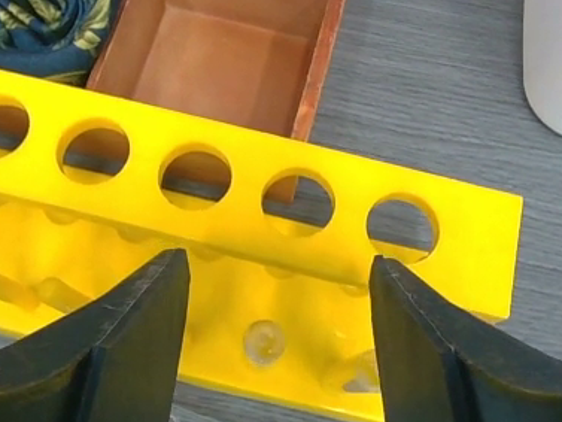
range offset point <117, 216> behind point <452, 343>	8 centimetres
range offset point <303, 160> behind point <446, 342>	9 centimetres
range offset point <263, 49> behind point <11, 96>	11 centimetres
point <513, 90> observed depth	29 centimetres
